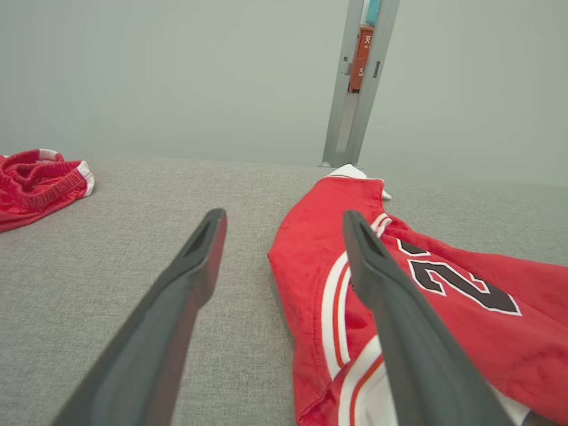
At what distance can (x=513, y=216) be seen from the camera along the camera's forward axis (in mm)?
393

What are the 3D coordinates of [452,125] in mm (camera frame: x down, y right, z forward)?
(-226, 435, 743)

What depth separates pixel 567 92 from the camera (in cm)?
71.4

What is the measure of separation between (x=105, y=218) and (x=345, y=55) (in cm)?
59.1

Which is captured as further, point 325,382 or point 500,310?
point 500,310

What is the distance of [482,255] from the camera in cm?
25.7

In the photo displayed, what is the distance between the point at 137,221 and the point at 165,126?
0.473 meters

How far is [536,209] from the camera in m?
0.418

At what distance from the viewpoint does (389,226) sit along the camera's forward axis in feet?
0.962

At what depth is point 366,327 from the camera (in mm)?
194

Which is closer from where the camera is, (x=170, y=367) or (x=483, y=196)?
(x=170, y=367)

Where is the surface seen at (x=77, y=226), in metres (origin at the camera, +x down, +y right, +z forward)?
(0.015, -0.216, 0.294)

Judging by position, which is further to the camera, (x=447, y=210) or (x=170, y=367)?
(x=447, y=210)

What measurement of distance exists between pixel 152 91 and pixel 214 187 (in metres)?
0.428

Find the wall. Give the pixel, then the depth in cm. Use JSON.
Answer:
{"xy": [134, 71], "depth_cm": 62.4}

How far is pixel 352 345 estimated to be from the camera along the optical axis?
185 millimetres

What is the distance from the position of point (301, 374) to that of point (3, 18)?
2.824 feet

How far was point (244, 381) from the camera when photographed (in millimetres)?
193
